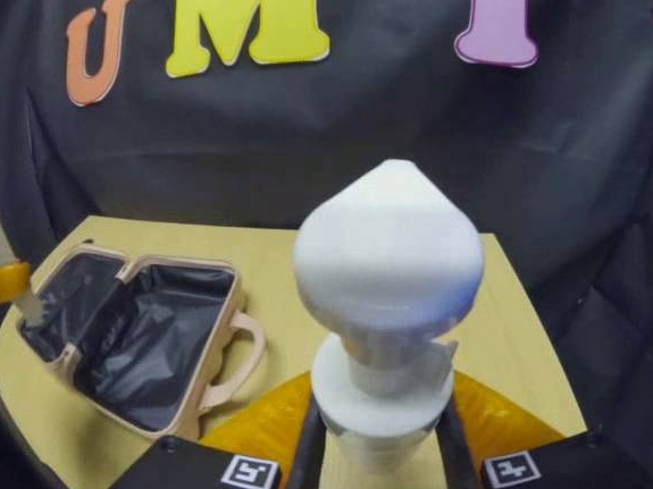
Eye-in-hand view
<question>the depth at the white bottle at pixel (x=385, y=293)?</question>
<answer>66 mm.</answer>
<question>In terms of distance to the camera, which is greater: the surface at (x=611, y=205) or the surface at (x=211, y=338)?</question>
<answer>The surface at (x=611, y=205).</answer>
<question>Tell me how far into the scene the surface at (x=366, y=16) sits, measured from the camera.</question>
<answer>541 mm.</answer>
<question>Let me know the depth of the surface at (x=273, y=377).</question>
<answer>452 mm.</answer>
